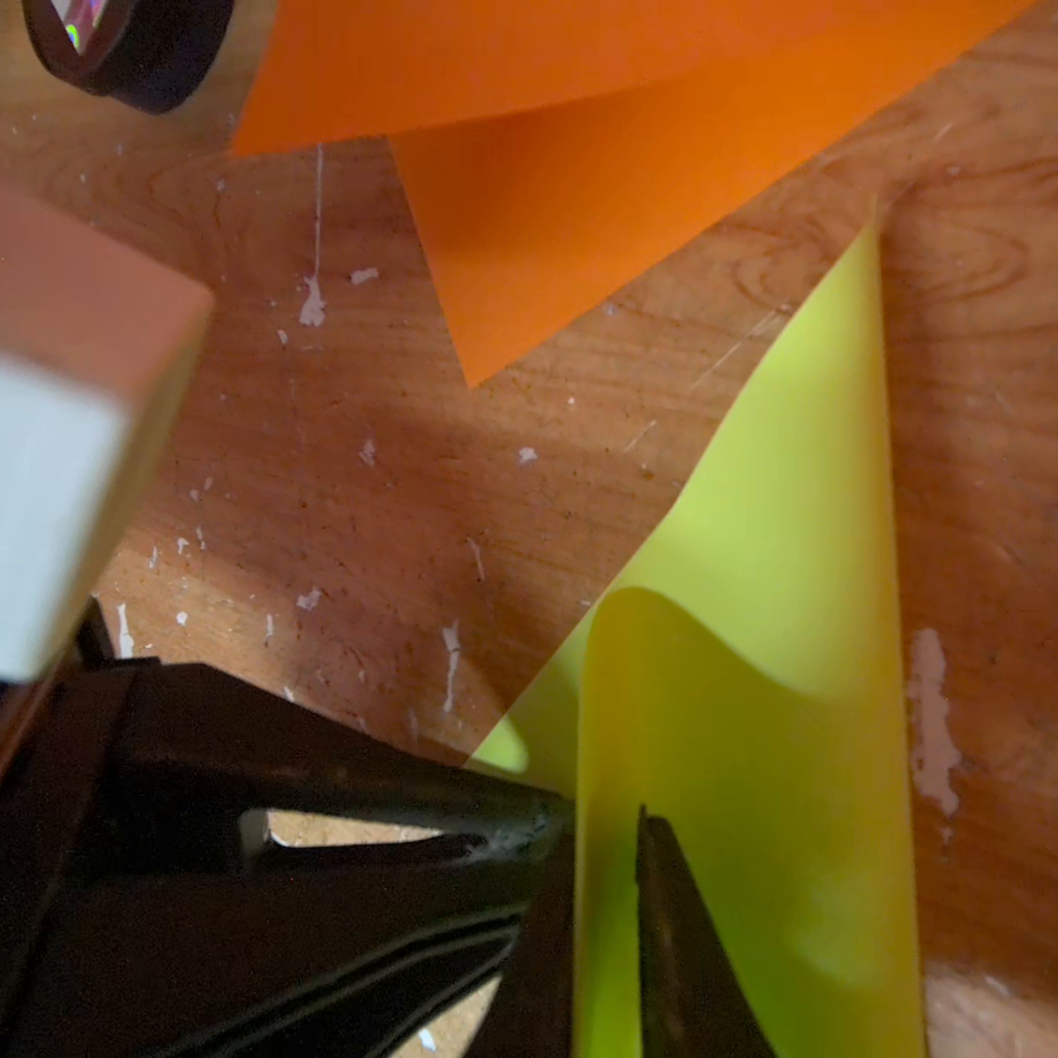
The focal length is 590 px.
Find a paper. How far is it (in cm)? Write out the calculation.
Position in the image: (748, 585)
Opposite edges: (549, 661), (900, 641)
Apparent size = √((900 - 549)² + (661 - 641)²) = 352 px
Actual size ≈ 7.0 cm
Depth = focal length · actual size / apparent size = 590 · 7.0 / 352 = 11.7 cm
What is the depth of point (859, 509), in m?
0.099
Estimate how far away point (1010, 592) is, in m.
0.093
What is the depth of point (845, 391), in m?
0.101
